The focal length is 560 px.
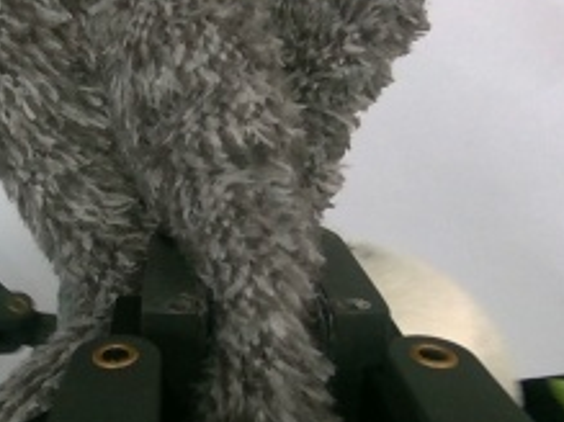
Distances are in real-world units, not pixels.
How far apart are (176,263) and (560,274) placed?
0.211m

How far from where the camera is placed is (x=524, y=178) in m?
0.269

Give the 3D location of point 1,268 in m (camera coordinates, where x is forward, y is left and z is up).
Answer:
(0.265, 0.142, -0.029)

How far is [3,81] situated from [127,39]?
2.4cm

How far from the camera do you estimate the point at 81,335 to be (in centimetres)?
9.3

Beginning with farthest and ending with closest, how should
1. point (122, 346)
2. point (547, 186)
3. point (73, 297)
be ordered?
point (547, 186) → point (73, 297) → point (122, 346)

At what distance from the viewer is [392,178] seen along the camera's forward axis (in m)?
0.273

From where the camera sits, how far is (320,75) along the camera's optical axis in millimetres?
115

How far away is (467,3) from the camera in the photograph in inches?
12.08

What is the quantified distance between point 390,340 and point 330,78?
56 millimetres

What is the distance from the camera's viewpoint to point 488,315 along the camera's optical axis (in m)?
0.247

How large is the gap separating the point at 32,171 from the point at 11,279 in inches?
7.64

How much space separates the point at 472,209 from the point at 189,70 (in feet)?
0.661

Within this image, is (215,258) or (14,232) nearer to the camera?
(215,258)

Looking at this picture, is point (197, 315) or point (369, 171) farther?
point (369, 171)

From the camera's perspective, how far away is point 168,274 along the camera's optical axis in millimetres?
86

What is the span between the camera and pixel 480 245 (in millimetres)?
259

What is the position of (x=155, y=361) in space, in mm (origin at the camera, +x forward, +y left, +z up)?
(69, 16, -19)

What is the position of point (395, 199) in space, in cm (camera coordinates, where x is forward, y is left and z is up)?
(27.0, -5.1, 0.5)

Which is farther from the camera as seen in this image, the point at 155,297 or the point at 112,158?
the point at 112,158

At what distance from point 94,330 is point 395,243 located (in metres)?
0.188

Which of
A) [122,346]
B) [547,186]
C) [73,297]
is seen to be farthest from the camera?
[547,186]

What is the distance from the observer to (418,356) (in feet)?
0.247
